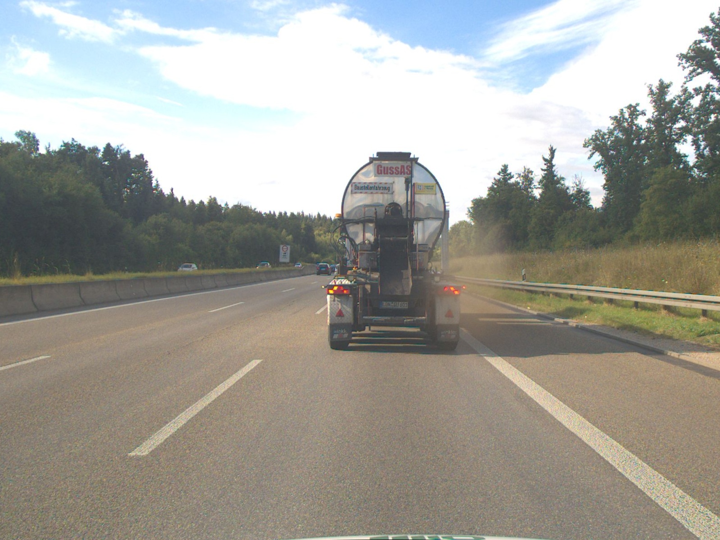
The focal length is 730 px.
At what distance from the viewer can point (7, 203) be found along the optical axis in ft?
206

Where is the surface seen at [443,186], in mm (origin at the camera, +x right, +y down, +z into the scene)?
(1557, -1471, 13480)

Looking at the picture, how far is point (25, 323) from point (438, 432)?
579 inches

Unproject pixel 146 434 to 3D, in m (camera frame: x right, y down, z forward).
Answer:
(-1.92, 1.41, 6.63)

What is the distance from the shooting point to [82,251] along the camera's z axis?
79428mm

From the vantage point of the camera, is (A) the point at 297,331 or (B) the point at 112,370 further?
(A) the point at 297,331

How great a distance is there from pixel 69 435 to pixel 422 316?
24.6 feet

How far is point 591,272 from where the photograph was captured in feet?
118

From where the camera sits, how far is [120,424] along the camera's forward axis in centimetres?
704

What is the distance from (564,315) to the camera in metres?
22.6

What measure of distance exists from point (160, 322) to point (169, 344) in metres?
5.16

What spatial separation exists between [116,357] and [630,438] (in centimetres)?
840

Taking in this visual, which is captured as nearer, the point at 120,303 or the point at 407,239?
the point at 407,239

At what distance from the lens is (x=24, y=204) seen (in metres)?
65.4

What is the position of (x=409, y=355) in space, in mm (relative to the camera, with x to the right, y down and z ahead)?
(861, 1416, 12648)

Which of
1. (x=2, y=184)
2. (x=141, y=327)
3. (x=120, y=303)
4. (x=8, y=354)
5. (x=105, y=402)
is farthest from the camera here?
(x=2, y=184)

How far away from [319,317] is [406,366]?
1018cm

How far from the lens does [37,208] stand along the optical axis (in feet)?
218

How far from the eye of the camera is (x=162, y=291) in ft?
114

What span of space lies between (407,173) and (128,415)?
7.63 meters

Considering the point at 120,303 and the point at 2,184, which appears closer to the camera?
the point at 120,303

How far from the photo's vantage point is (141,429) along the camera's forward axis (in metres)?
6.82

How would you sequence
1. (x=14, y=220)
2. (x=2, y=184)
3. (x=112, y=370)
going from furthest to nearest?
1. (x=14, y=220)
2. (x=2, y=184)
3. (x=112, y=370)
